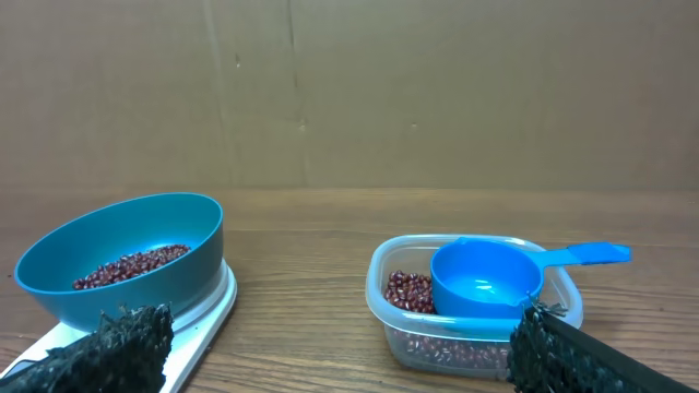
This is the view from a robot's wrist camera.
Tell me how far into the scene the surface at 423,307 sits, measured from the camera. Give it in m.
0.311 metres

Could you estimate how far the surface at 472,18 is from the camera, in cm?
51.4 centimetres

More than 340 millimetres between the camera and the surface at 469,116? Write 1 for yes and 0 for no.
1

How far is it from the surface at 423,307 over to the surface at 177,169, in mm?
570 millimetres

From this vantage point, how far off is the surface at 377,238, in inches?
19.1 inches

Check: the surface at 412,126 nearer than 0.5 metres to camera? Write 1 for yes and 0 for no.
0

